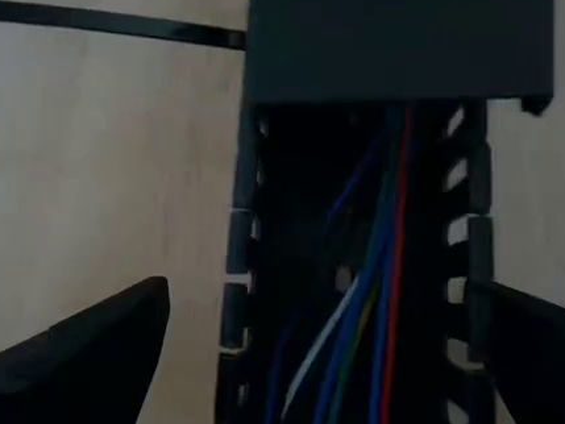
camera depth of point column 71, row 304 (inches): 5.1
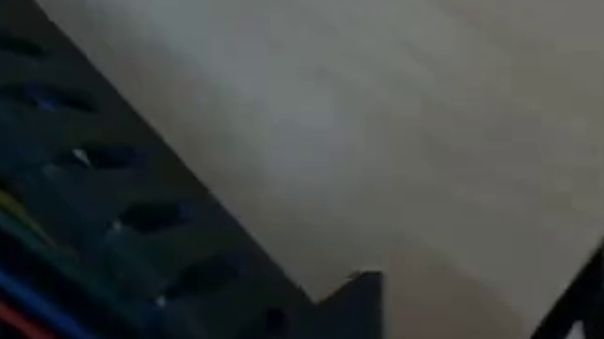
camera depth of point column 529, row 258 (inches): 4.9
